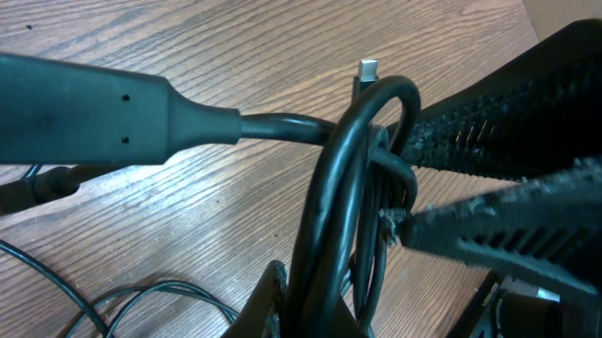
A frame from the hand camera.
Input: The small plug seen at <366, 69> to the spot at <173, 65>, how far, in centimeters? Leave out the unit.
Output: 21.5
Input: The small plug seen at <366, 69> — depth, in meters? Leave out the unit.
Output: 0.125
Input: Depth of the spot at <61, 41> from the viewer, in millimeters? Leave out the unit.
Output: 237
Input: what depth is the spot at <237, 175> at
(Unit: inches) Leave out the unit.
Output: 11.4
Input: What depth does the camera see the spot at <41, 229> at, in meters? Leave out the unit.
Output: 0.213
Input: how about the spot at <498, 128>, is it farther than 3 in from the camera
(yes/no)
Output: Yes.
